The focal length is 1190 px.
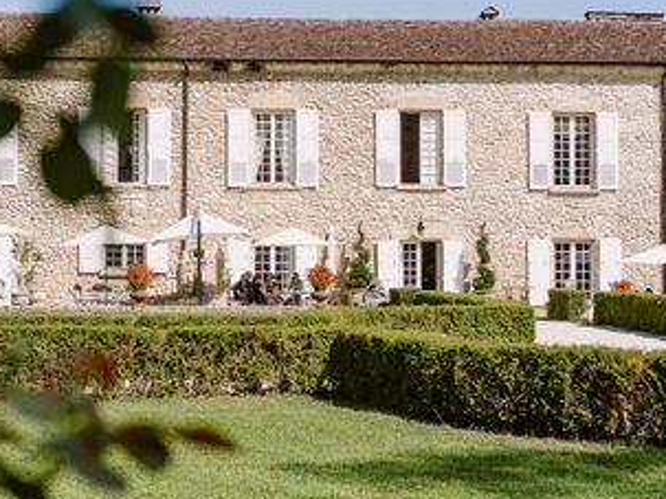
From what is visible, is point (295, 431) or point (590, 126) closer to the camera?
point (295, 431)

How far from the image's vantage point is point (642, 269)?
2924cm

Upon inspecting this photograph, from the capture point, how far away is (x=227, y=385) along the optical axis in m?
14.1

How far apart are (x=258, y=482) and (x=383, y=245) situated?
66.0ft

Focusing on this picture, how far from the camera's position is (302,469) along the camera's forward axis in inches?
363

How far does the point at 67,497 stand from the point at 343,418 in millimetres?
4448

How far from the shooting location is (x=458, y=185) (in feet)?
94.9

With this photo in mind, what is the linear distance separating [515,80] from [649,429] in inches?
754

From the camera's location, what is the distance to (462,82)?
2903 centimetres

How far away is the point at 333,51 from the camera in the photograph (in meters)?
29.3

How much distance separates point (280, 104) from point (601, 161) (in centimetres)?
799

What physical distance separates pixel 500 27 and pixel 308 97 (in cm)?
594

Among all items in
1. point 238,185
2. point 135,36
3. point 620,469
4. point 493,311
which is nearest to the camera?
point 135,36

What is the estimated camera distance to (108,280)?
92.5 feet

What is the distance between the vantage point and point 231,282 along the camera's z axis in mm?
28185

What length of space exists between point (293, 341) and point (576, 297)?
1436 centimetres

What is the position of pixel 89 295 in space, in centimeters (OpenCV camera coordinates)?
(-571, 107, 2796)

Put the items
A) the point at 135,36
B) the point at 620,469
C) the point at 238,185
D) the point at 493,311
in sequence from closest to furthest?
the point at 135,36 < the point at 620,469 < the point at 493,311 < the point at 238,185

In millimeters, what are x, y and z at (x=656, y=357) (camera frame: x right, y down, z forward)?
(2943, 977, 10886)

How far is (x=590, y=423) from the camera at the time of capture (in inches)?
435

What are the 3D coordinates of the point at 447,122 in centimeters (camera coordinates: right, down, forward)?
(279, -311, 2891)

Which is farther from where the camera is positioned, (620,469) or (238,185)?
(238,185)

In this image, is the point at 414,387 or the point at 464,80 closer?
the point at 414,387
